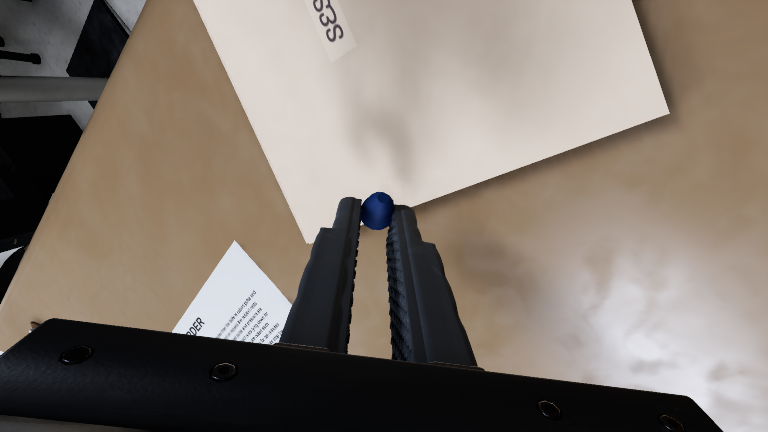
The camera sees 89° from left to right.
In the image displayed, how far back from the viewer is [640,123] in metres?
0.18

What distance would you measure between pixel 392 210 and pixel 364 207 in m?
0.01

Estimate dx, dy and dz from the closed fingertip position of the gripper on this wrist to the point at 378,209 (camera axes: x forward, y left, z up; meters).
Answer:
(-0.018, -0.002, 0.006)

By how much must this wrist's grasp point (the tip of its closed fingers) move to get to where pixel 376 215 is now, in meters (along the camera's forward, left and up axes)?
(-0.016, -0.001, 0.004)

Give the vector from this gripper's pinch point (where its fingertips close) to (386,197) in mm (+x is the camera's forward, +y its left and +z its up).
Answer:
(-17, -6, 12)

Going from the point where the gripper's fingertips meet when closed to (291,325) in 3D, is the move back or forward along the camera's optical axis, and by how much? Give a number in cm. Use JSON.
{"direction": "back", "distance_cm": 11.0}

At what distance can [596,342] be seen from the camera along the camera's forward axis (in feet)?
0.76

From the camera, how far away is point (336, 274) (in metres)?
0.12

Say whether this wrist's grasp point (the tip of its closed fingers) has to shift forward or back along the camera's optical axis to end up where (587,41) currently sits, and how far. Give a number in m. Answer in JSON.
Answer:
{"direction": "back", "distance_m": 0.026}

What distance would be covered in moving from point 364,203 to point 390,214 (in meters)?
0.01

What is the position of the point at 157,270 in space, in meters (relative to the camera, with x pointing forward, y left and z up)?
(0.394, 0.227, -0.055)

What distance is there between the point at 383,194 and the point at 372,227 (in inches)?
0.72

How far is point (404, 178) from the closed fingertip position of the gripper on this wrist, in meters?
0.05

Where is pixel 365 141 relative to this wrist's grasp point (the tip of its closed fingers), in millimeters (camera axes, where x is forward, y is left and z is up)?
(37, 6, 50)

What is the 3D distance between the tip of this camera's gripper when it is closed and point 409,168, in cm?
4.8

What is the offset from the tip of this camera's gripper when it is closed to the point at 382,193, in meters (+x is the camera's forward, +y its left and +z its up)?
(-0.016, -0.004, 0.014)

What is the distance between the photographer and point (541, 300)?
0.24 metres

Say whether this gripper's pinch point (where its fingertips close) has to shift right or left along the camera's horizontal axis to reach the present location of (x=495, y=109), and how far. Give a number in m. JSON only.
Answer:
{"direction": "right", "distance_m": 0.064}

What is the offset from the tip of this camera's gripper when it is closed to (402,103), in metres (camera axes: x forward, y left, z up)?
(0.020, -0.016, 0.069)

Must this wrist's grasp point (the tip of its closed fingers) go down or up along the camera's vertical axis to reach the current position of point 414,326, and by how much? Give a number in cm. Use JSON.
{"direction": "down", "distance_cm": 2.7}
